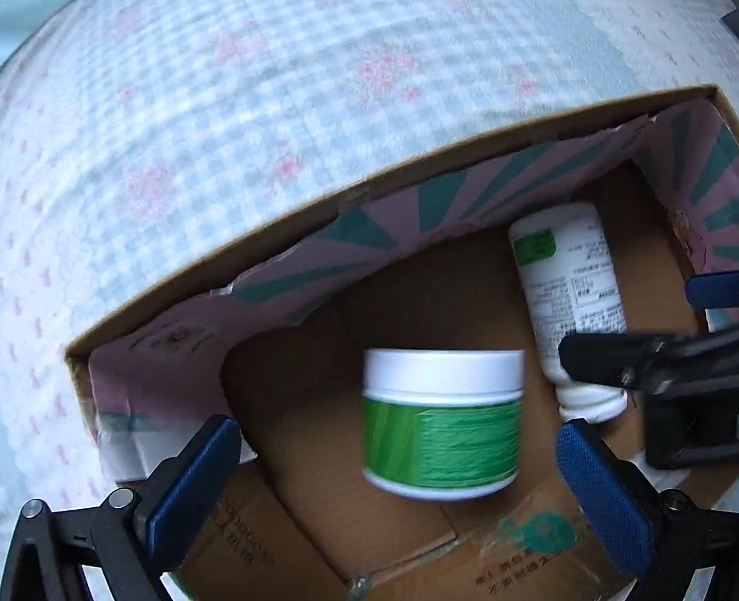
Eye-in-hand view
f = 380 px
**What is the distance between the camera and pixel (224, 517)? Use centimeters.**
13.4 centimeters.

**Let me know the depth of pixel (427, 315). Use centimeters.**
19.1 centimeters.

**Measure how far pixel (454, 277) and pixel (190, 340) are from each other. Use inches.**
5.2 inches.

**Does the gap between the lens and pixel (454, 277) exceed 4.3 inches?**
Yes.

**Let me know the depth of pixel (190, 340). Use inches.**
5.6 inches.

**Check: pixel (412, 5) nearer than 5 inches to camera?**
No.

